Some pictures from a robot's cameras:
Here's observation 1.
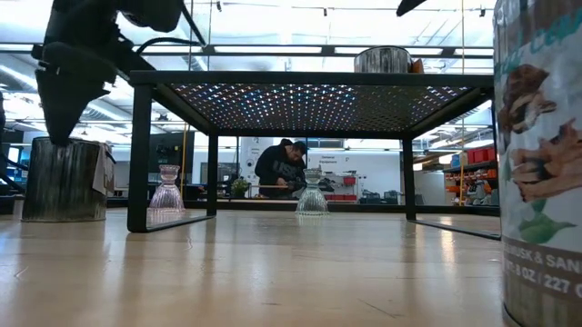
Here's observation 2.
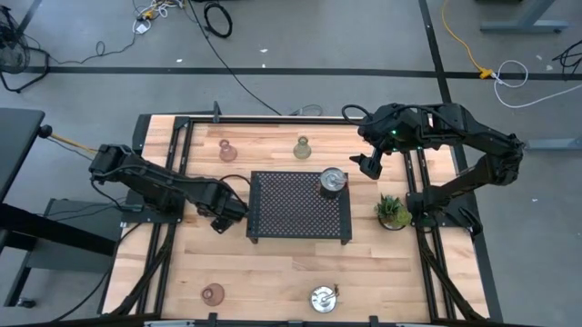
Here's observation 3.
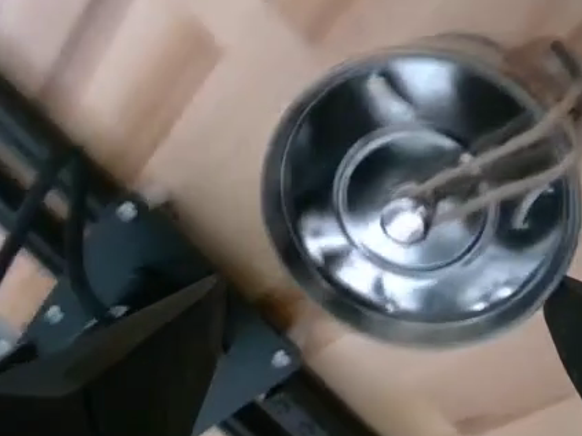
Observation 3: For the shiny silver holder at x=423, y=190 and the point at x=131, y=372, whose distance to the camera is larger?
the shiny silver holder at x=423, y=190

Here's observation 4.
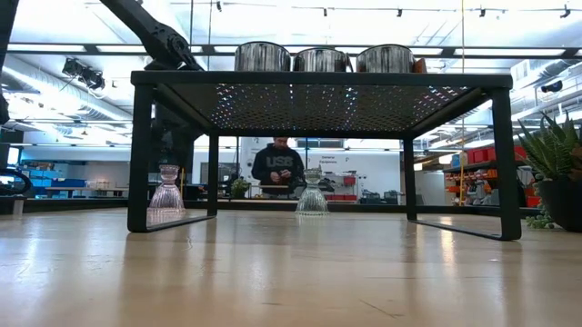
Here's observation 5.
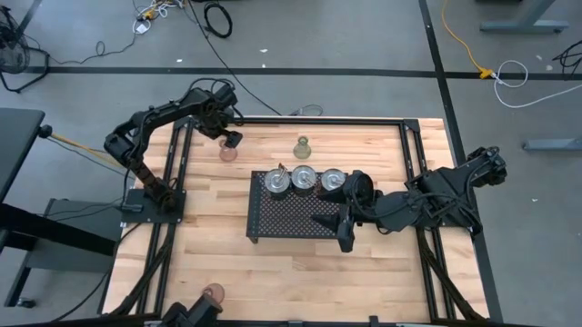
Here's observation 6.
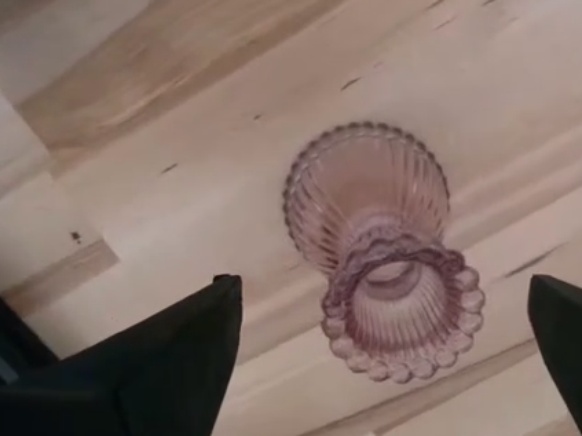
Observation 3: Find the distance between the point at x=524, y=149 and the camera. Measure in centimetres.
8.9 cm

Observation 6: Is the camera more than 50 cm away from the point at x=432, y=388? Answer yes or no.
no

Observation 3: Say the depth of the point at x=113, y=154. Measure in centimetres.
25.2 cm

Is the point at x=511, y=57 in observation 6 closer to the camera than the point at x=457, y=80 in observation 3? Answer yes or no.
no

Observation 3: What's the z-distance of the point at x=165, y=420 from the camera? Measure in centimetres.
8.1 cm

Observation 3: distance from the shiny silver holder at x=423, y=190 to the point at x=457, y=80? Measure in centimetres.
2.5 cm

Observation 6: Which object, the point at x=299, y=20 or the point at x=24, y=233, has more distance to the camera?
the point at x=24, y=233

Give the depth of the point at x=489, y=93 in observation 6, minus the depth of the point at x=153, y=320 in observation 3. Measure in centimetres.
8.8 cm

